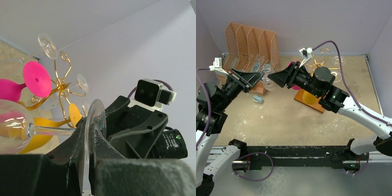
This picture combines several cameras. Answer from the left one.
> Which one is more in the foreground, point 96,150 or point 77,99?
Point 96,150
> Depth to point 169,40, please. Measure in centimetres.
About 83.4 centimetres
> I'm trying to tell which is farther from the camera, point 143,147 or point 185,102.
Point 185,102
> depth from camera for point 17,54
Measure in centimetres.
About 83.2 centimetres
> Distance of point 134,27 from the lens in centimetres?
About 89.4 centimetres
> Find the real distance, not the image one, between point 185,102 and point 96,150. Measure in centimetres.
About 86.1 centimetres
